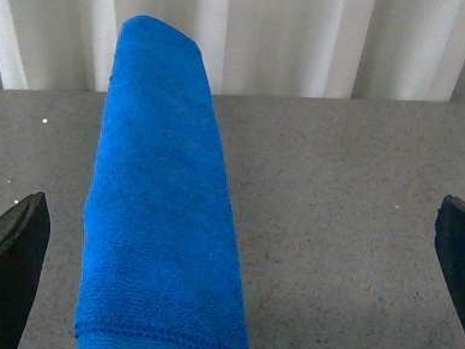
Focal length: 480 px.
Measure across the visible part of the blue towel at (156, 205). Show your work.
Physical size ≈ 9.8 cm
Opposite edges: (85, 205), (229, 205)
Size in pixels = 229 - 85 = 144 px
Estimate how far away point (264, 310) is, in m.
0.404
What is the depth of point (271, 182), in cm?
55.0
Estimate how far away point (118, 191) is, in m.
0.317
